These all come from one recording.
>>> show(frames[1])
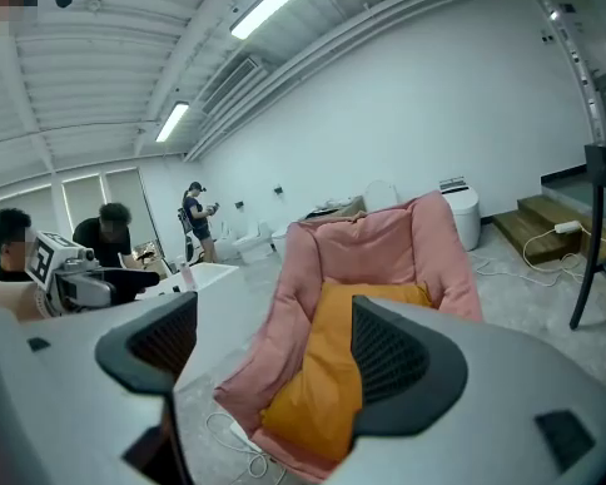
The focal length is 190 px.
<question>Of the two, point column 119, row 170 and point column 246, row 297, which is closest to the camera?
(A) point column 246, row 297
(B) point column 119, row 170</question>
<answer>(A)</answer>
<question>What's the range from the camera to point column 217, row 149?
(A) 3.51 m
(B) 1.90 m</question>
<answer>(A)</answer>
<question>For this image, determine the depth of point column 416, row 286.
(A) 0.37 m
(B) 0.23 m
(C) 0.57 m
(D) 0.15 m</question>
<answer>(C)</answer>
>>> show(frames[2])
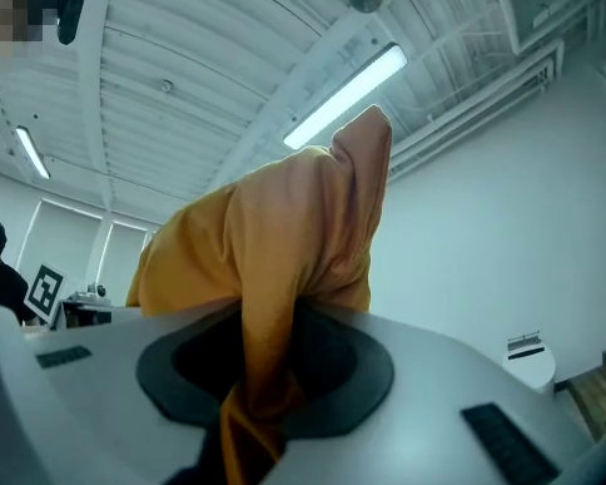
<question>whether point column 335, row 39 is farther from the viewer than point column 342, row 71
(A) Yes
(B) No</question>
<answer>(B)</answer>
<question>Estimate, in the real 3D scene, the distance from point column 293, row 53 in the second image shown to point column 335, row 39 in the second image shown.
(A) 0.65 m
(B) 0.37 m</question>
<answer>(B)</answer>
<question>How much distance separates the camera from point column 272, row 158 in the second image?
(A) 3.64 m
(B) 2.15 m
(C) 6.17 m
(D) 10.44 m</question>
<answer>(B)</answer>
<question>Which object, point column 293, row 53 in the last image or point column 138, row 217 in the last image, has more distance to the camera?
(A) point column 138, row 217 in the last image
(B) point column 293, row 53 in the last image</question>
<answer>(A)</answer>
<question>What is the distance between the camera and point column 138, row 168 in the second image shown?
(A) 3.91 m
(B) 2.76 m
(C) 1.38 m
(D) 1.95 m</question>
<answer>(D)</answer>
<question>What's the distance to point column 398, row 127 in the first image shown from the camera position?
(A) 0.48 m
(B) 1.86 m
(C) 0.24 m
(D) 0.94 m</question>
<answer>(B)</answer>
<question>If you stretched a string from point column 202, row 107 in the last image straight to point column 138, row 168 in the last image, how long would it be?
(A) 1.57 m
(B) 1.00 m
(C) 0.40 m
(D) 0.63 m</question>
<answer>(A)</answer>
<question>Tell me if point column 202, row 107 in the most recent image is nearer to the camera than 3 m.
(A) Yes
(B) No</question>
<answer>(A)</answer>
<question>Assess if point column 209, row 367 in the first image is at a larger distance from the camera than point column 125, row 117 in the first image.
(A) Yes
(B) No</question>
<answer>(B)</answer>
